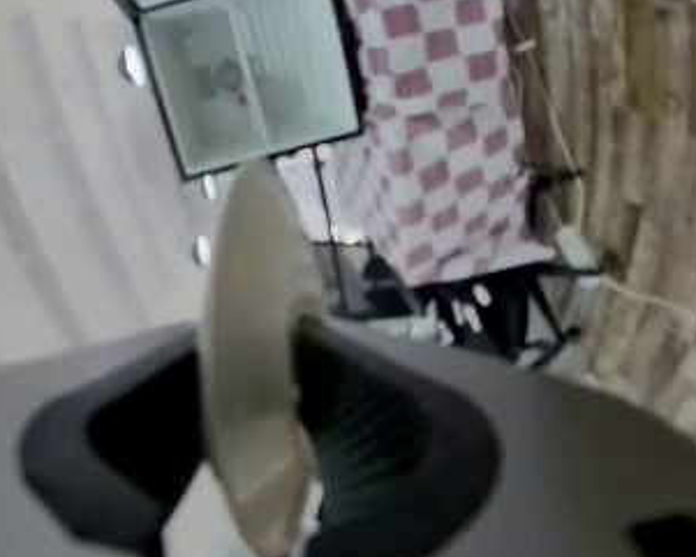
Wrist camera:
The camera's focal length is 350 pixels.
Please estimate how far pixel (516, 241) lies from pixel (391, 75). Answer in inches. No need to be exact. The actual distance between pixel (516, 241) and pixel (391, 75) is close to 25 in.
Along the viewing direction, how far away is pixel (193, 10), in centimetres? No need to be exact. The distance between the lens and pixel (193, 10) is 55 cm.
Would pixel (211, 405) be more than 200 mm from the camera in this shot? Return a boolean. false
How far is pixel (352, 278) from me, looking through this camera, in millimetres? The distance between the lens and pixel (352, 278) is 1491 mm.
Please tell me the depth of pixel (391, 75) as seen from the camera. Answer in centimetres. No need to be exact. The depth of pixel (391, 75) is 63 cm.
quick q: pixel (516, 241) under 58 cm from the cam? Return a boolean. false
